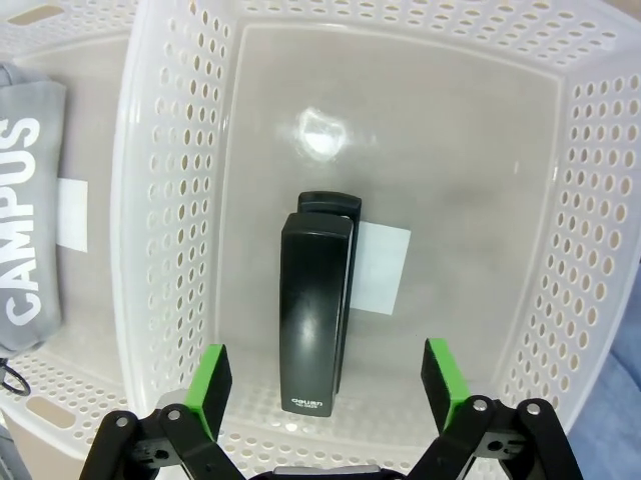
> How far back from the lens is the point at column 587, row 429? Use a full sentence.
The range from the camera to the point at column 587, row 429 is 0.210 meters.
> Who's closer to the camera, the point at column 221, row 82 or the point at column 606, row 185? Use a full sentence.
Comparing how far the point at column 221, row 82 and the point at column 606, row 185 are from the camera, the nearer is the point at column 606, row 185.
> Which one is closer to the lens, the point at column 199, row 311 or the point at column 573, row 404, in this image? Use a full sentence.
From the camera's viewpoint, the closer of the point at column 199, row 311 and the point at column 573, row 404 is the point at column 573, row 404.
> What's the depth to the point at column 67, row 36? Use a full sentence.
In this image, the depth of the point at column 67, row 36 is roughly 0.173 meters.
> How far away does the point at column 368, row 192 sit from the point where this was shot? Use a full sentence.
The point at column 368, row 192 is at a depth of 0.189 meters.
